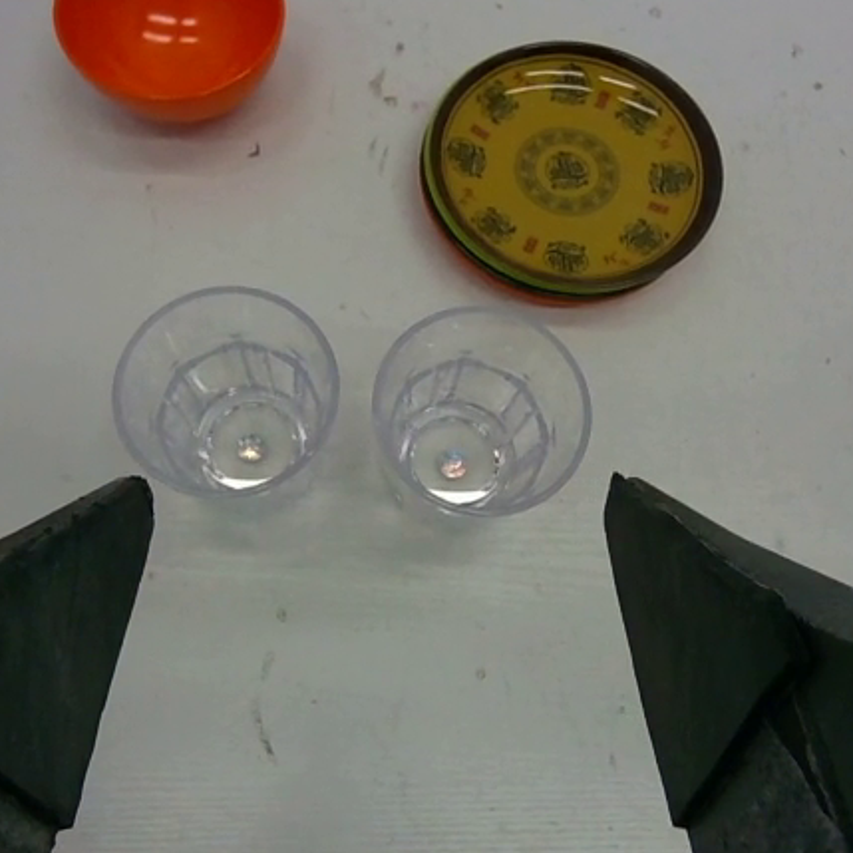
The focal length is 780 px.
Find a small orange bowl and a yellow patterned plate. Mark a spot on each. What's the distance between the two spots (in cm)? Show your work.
Small orange bowl: pixel (170, 10), depth: about 41.0 cm
Yellow patterned plate: pixel (571, 162), depth: about 41.2 cm
Gap across the image: about 22.9 cm
Depth gap = 41.2 - 41.0 = 0.2 cm
Total distance = sqrt(gap across the image^2 + depth gap^2) = sqrt(22.9^2 + 0.2^2) = 22.9 cm
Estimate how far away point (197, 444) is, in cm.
36.7
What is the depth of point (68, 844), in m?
0.313
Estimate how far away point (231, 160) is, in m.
0.421
